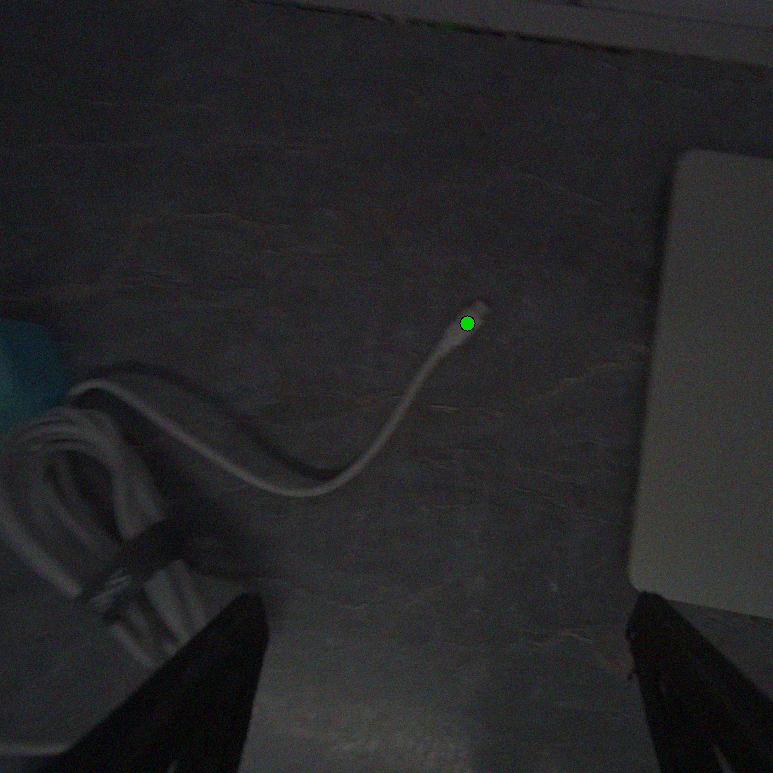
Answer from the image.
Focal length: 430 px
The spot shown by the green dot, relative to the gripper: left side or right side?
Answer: Right
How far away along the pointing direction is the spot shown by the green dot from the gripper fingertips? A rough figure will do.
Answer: About 16 centimeters
